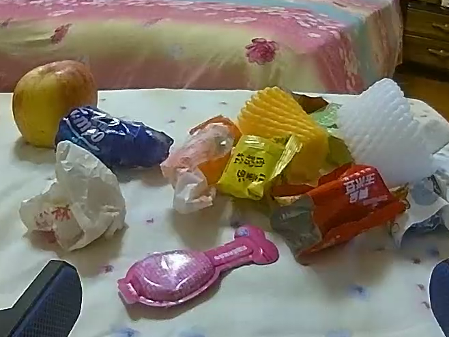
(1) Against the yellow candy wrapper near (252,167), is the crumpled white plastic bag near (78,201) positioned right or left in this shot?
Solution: left
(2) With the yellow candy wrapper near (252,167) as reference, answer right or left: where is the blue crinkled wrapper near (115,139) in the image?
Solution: left
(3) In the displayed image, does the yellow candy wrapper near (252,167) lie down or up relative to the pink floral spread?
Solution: down
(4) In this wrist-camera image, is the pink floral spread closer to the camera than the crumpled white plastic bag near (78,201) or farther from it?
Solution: farther
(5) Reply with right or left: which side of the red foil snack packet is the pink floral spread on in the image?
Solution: left
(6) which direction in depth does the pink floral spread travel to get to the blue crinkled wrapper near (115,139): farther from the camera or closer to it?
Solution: closer
